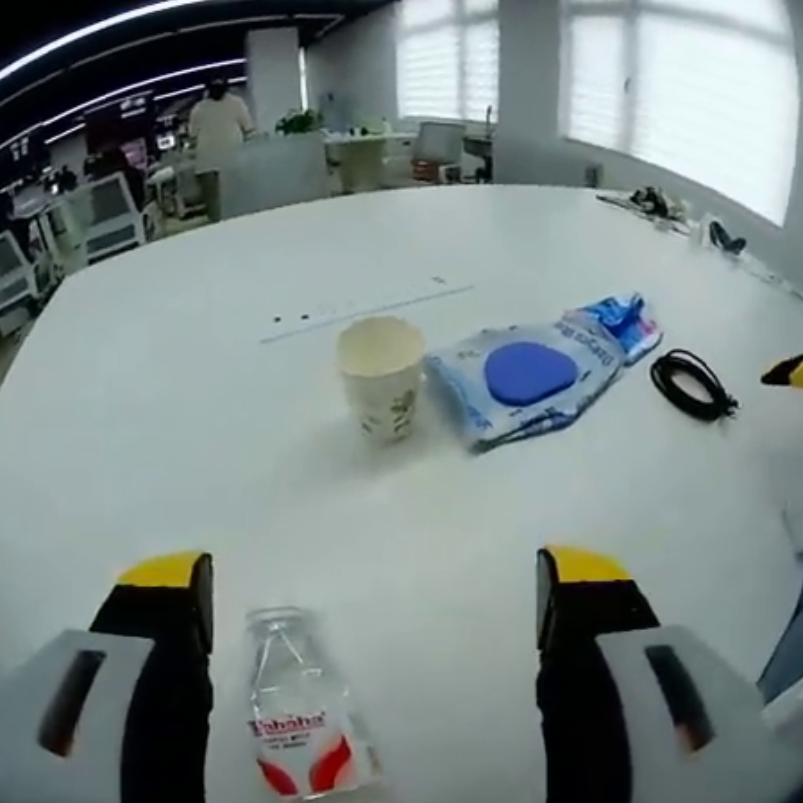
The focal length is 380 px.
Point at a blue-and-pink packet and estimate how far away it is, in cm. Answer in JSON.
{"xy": [617, 322], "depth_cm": 38.5}
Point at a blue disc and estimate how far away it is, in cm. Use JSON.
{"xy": [533, 380], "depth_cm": 33.2}
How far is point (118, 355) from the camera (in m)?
0.41
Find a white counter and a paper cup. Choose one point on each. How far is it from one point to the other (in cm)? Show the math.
White counter: at (149, 412), depth ~ 33.1 cm
Paper cup: at (383, 376), depth ~ 24.0 cm
Difference in the image plane ~ 23.5 cm
Depth difference = 33.1 - 24.0 = 9.1 cm
Straight-line distance = sqrt(difference in the image plane**2 + depth difference**2) = sqrt(23.5**2 + 9.1**2) = 25.2 cm
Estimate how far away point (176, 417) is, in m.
0.33
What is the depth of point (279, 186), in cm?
134.3
